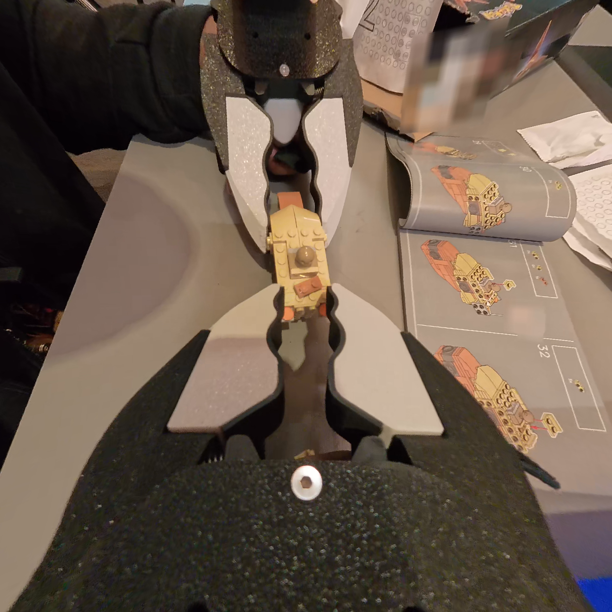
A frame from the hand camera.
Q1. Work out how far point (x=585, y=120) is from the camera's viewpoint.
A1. It's roughly 279 millimeters from the lens.

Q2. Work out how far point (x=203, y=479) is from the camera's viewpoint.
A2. It's roughly 50 millimeters from the lens.

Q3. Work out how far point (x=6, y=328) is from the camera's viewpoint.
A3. It's roughly 170 millimeters from the lens.

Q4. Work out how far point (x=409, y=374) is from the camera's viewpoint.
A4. It's roughly 78 millimeters from the lens.

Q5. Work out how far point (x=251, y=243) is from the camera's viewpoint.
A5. It's roughly 218 millimeters from the lens.

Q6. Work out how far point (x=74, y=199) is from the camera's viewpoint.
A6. It's roughly 222 millimeters from the lens.

